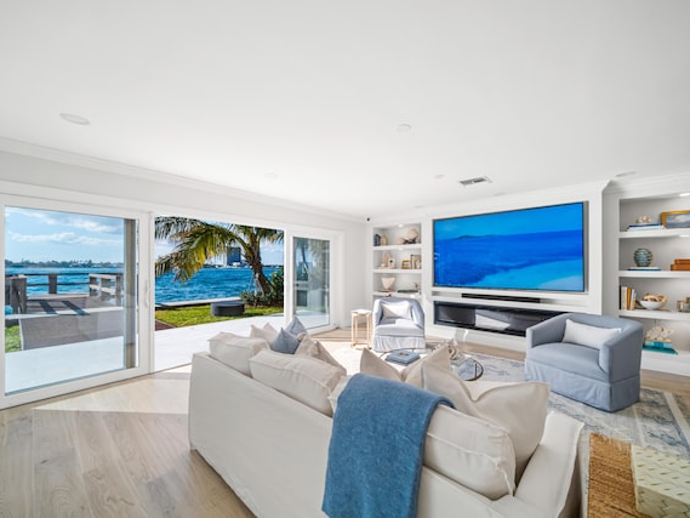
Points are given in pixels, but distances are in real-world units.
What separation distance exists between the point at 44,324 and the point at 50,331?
90 millimetres

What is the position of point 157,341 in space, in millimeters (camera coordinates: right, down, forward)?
(-3134, 1379, 5241)

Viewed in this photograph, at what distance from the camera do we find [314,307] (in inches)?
227

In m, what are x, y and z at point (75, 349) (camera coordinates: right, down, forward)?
(-2.76, 0.93, 3.24)

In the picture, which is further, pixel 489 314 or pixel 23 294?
pixel 489 314

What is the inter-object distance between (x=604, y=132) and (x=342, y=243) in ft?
14.2

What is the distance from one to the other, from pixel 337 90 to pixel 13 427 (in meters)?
3.51

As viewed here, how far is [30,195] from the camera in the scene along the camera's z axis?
292 centimetres

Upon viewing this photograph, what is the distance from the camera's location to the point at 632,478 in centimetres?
98

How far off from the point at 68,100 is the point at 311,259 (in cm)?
396

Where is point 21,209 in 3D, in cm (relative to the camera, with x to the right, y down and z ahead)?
(-299, -46, 293)

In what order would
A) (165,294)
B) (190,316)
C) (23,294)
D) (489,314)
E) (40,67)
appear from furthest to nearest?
(165,294)
(190,316)
(489,314)
(23,294)
(40,67)

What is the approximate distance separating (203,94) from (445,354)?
2124mm

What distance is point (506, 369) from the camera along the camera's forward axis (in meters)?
3.69

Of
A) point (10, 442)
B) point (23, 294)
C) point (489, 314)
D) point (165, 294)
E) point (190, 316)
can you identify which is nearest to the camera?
point (10, 442)

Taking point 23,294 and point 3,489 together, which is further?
point 23,294

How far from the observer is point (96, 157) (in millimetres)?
3134

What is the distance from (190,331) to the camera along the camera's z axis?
608 cm

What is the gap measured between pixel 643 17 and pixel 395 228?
17.8 feet

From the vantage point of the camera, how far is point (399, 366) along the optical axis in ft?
11.2

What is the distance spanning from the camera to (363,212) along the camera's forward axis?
598 centimetres

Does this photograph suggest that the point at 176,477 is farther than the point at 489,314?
No

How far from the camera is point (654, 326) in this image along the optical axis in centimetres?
382
